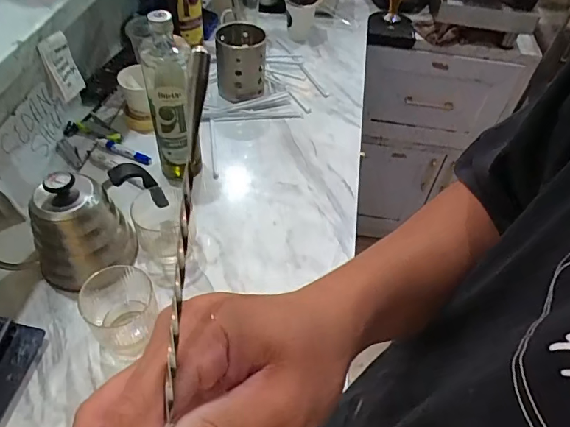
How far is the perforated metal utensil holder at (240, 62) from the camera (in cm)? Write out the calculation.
Edges: (240, 22), (240, 102)
True span ≈ 16.5 cm
Span in pixels = 102 − 22 = 80 px
Focal length ≈ 450 px
Distance from the camera = focal length × true span ÷ span in pixels = 450 × 16.5 ÷ 80 = 92.8 cm
